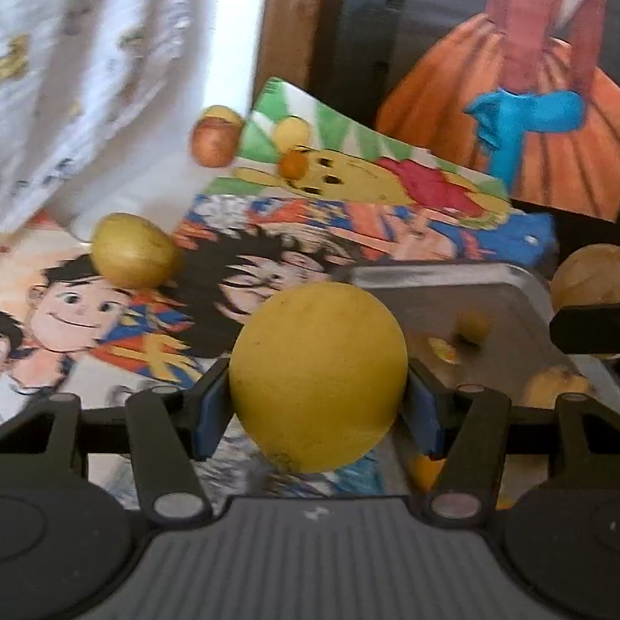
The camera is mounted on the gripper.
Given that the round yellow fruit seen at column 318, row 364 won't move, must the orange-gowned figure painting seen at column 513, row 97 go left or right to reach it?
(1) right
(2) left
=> 2
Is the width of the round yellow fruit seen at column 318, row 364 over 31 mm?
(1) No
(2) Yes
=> 2
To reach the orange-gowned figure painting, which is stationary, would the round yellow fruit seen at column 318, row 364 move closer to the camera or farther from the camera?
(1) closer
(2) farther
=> 2
